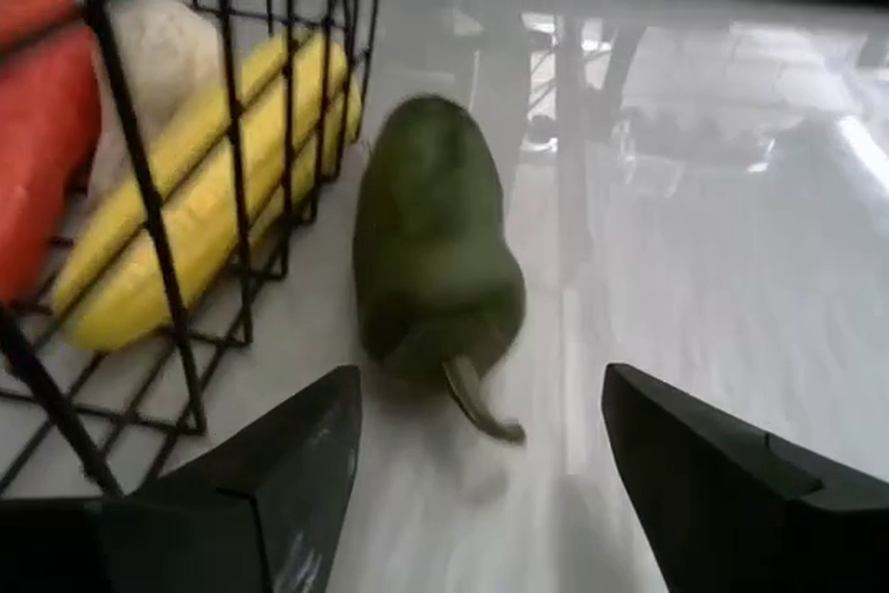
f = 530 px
### Seen from the camera, which direction should I sweep my arm to get from the carrot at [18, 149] over to the green fruit at [435, 264]: right or left?
Right.

### If the screen darkens row by row starting at the bottom, which of the carrot or the green fruit at [435, 264] goes dark first?
The green fruit.

### Suppose the carrot is pushed on its left side, camera view. Does it slide toward the green fruit at [435, 264]?
Yes.

